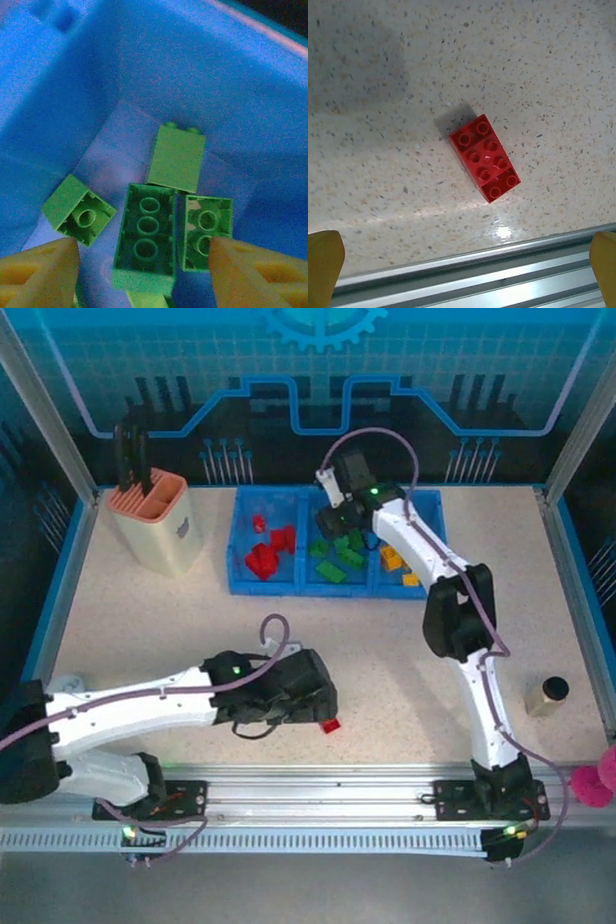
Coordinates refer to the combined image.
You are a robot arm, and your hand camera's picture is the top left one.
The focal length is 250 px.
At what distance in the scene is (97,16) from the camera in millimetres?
94

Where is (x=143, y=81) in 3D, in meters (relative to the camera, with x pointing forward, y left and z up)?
(0.151, 0.006, 0.043)

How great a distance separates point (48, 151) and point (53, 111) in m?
0.028

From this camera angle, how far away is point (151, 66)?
13.2 centimetres

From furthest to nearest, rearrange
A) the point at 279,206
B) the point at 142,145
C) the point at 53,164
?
1. the point at 142,145
2. the point at 279,206
3. the point at 53,164

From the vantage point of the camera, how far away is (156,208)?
155mm

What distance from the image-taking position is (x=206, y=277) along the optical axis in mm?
178

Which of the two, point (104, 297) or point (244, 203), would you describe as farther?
point (244, 203)

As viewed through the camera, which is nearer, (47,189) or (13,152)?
(13,152)

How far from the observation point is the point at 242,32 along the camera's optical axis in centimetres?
9.3

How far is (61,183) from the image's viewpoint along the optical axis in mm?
170

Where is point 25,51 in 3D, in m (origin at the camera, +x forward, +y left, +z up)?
(0.082, 0.044, 0.035)

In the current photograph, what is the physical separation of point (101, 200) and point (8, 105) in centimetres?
9.3

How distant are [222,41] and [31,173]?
101 mm

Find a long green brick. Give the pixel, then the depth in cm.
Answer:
(144, 224), 14.7 cm

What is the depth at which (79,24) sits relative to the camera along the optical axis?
87mm

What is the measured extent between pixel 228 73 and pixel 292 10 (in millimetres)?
185

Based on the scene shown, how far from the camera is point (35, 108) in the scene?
0.291 feet
